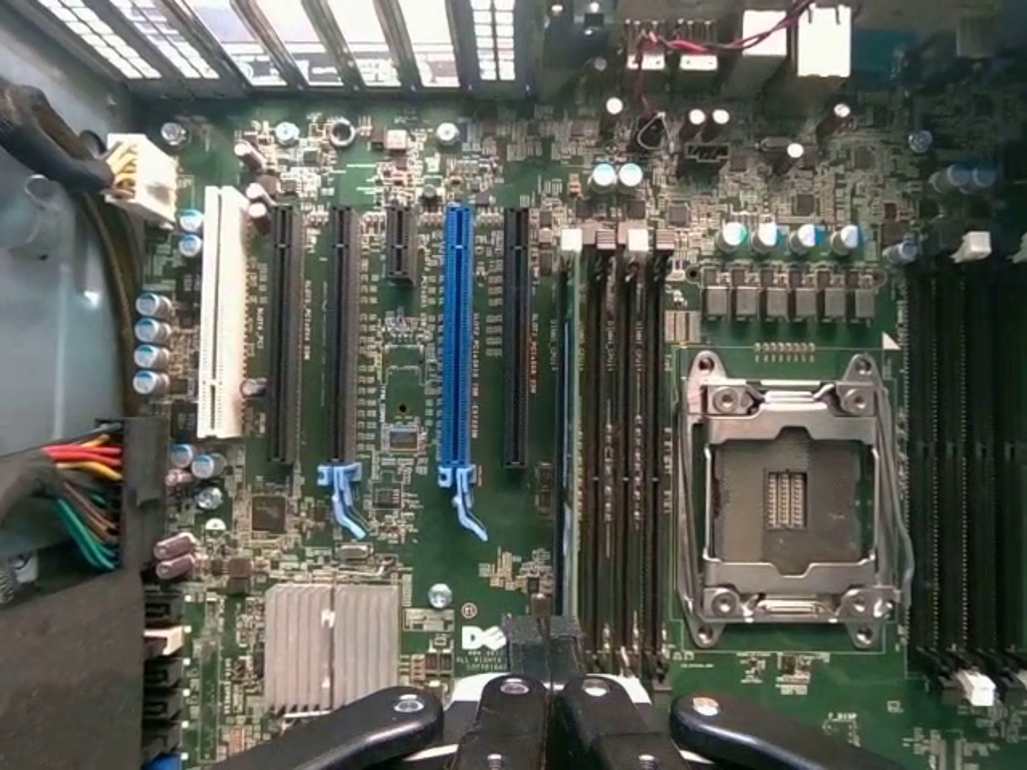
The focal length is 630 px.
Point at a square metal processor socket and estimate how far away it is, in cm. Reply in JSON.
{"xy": [787, 499], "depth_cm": 22.3}
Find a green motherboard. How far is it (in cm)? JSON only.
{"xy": [385, 401], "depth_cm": 22.8}
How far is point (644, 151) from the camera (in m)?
0.23
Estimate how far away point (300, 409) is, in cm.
22.8
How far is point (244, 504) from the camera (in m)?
0.23
